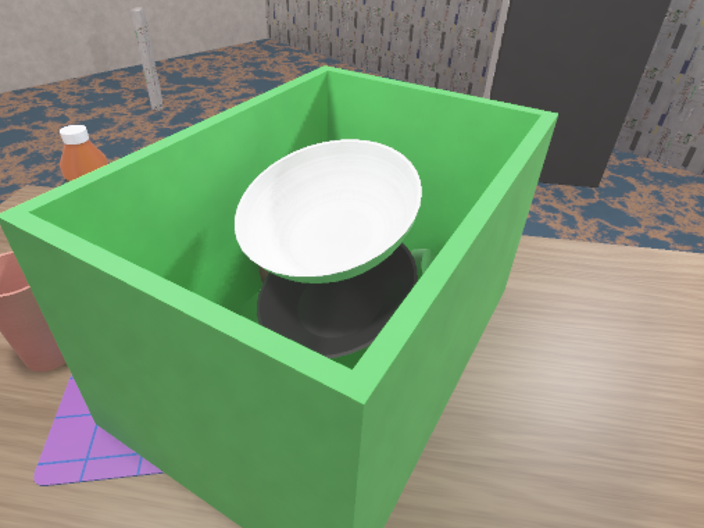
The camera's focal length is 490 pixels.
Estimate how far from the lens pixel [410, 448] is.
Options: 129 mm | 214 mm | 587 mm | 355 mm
355 mm
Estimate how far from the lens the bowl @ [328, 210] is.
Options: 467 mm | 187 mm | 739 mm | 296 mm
467 mm
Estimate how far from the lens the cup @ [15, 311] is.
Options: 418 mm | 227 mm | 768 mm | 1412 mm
418 mm
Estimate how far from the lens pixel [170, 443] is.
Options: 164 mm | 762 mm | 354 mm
354 mm
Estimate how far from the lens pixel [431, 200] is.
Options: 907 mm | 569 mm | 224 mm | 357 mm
569 mm
